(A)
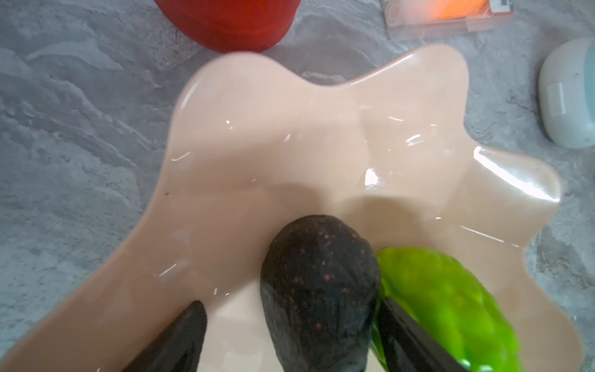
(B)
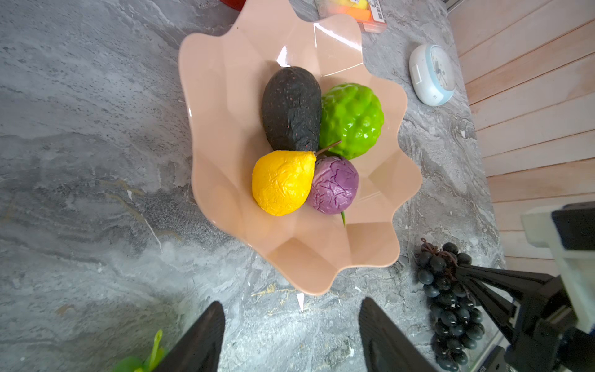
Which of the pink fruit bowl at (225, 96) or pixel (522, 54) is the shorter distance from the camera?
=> The pink fruit bowl at (225, 96)
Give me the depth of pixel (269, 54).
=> 206 mm
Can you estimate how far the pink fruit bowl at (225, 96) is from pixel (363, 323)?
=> 180 mm
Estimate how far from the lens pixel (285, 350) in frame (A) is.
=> 84 mm
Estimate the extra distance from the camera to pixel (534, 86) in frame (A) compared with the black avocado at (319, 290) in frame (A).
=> 148 mm
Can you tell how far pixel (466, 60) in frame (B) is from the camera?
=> 557 mm
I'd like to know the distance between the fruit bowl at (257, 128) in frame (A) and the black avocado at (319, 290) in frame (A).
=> 62 mm
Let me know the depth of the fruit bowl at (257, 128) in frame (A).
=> 79 mm
